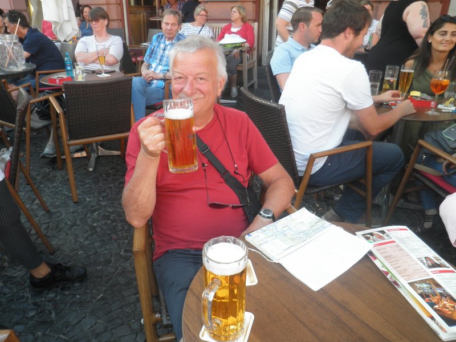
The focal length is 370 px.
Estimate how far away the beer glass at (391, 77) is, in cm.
224.2
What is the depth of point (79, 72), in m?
2.831
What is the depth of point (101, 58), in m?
2.981
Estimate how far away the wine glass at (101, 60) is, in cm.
302.0
